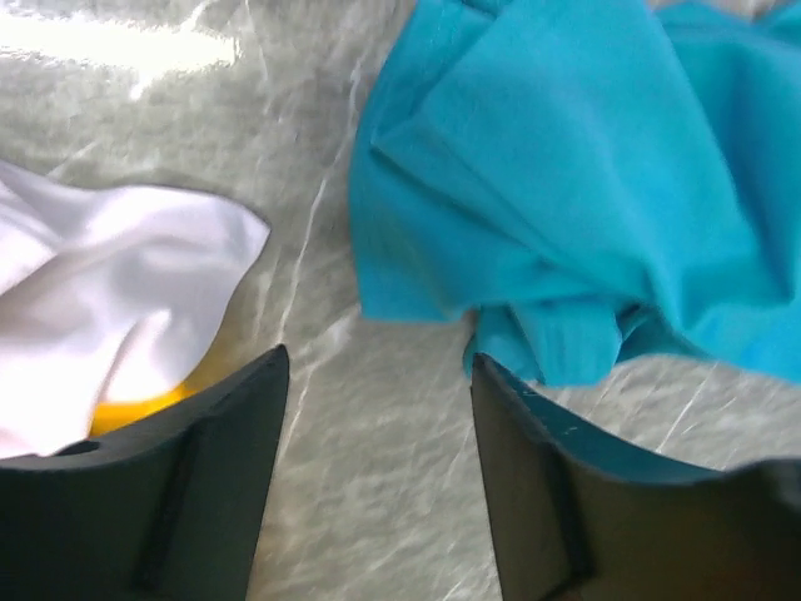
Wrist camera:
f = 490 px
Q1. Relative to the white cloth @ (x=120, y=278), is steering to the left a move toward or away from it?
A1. toward

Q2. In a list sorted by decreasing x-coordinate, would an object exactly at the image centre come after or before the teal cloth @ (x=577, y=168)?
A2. after

